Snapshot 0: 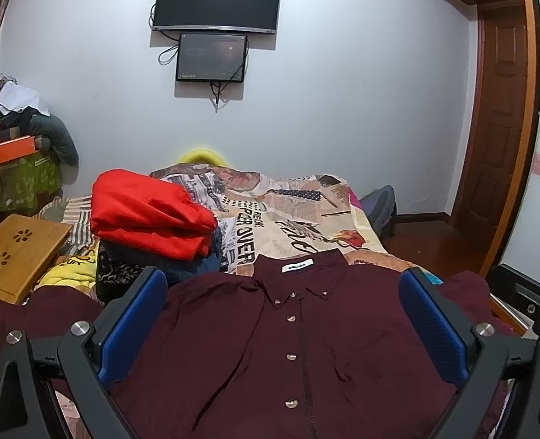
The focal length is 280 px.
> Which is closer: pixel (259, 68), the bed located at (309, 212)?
Weighing pixel (259, 68) against the bed located at (309, 212) for camera distance, the nearer is the bed located at (309, 212).
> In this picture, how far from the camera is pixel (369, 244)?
The camera sees pixel (369, 244) at a depth of 83.5cm.
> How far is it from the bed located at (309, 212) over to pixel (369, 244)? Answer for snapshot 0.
Measured point to point, the bed located at (309, 212) and pixel (369, 244) are 23.6cm apart.
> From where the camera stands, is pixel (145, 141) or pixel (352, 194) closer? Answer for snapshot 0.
Of pixel (145, 141) and pixel (352, 194), the one in front from the camera's view is pixel (352, 194).
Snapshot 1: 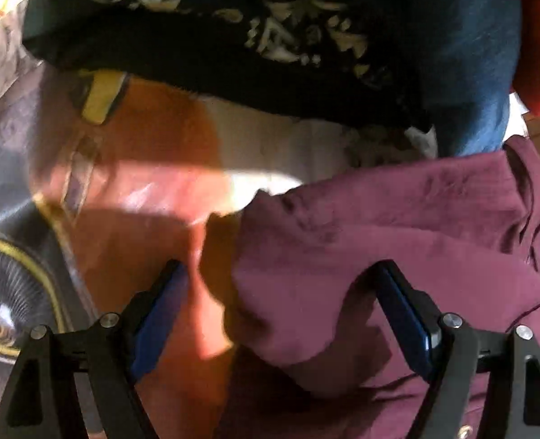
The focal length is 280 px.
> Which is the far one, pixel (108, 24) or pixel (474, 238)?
For pixel (108, 24) versus pixel (474, 238), the deeper object is pixel (474, 238).
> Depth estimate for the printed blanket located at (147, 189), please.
The depth of the printed blanket located at (147, 189) is 11.1cm.
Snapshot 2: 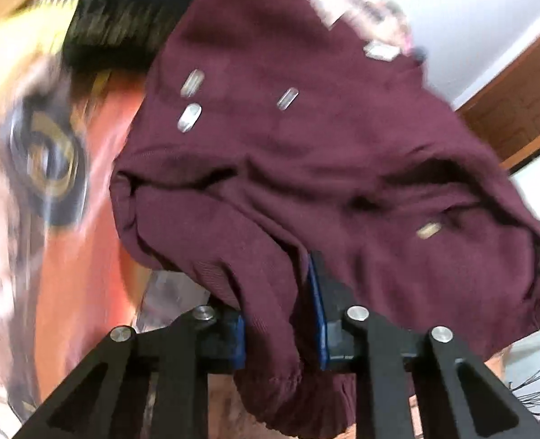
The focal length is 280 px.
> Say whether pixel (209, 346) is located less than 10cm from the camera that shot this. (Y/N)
Y
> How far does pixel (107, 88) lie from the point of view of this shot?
From the viewpoint of this photo, pixel (107, 88) is 26.5cm away.
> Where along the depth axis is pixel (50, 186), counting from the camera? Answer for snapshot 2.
Looking through the camera, pixel (50, 186) is about 20.3cm away.
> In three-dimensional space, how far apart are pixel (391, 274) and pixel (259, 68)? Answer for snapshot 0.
The distance separating pixel (391, 274) and pixel (259, 68) is roughly 140.3cm.
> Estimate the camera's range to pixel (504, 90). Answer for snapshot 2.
The distance between the camera and pixel (504, 90) comes out to 137.9cm.
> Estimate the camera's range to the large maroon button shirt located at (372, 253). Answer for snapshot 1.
The camera is separated from the large maroon button shirt located at (372, 253) by 9.5cm.
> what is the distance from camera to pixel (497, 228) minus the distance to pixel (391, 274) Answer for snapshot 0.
From the camera, pixel (497, 228) is more distant than pixel (391, 274) by 54.6cm.
